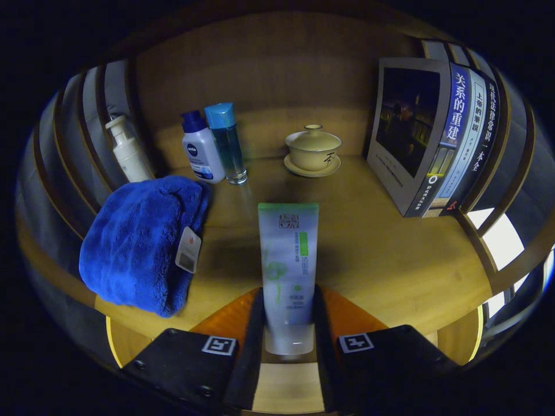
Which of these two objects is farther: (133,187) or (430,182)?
(133,187)

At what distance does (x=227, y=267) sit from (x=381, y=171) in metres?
0.27

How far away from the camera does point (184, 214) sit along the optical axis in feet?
0.64

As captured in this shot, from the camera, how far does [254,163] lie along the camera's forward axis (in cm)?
35.4

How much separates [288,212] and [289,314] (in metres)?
0.08

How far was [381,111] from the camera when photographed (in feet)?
0.72

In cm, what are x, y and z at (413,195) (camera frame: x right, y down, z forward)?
(16.2, -2.0, 18.6)

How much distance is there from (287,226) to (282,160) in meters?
0.26

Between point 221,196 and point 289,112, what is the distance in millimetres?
208

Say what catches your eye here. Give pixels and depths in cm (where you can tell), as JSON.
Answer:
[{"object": "light blue cap", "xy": [221, 117], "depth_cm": 22.5}, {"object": "folded blue fluffy towel", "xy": [142, 242], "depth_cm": 14.7}, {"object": "white plastic pump bottle", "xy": [129, 150]}, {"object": "wooden countertop", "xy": [388, 254], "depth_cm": 17.9}, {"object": "saucer", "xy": [313, 173], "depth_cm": 28.8}, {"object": "dark blue cap", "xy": [193, 121], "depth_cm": 24.1}]

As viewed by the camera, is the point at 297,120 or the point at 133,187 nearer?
the point at 133,187

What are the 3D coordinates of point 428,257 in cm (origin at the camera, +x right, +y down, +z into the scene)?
(17.8, 6.5, 16.3)

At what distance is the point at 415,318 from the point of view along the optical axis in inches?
4.55

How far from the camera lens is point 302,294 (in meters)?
0.11

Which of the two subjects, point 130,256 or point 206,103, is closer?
point 130,256

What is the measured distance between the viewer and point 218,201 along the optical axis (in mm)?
277

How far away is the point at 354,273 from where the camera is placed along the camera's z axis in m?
0.17

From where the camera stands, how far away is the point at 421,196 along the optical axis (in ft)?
0.59
